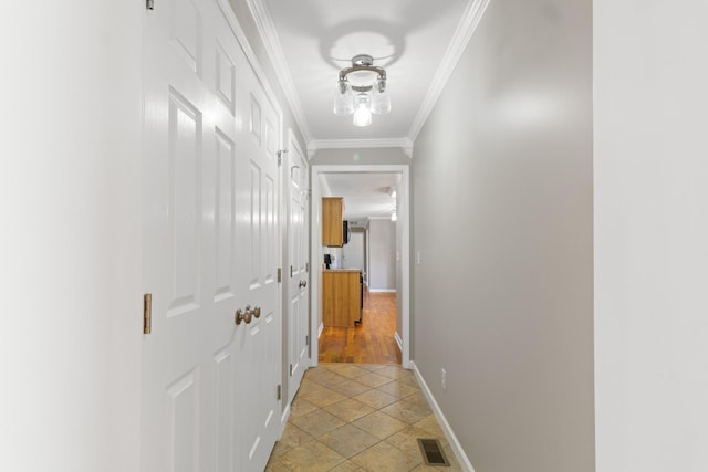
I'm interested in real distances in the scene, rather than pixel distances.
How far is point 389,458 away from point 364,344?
2538 mm

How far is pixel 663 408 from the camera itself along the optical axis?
539 mm

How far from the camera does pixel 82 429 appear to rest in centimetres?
64

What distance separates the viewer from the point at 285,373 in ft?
8.29

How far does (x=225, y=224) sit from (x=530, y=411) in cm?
125

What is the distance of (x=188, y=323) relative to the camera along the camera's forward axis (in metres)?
1.04

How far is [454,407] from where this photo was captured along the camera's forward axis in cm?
219

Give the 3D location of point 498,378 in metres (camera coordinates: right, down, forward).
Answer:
(0.61, 0.60, 1.53)

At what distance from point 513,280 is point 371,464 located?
1362mm

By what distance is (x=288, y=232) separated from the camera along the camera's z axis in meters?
2.58

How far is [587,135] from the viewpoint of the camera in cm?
91

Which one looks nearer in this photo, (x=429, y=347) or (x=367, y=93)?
(x=367, y=93)

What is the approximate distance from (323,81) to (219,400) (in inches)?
81.8

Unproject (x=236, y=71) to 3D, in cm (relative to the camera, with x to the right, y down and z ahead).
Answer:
(-48, -67, 147)

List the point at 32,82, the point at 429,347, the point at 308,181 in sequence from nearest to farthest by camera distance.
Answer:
the point at 32,82, the point at 429,347, the point at 308,181

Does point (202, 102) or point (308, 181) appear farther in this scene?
point (308, 181)

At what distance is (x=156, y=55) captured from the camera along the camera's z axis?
851mm

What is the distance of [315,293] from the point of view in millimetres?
3805

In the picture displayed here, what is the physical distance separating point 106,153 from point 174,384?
612mm

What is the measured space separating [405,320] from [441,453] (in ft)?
5.37

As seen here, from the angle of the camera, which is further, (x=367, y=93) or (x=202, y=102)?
(x=367, y=93)

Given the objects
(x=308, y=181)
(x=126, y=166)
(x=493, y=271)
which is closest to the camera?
(x=126, y=166)

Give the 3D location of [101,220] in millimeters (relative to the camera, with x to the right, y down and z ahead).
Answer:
(-477, -29, 688)
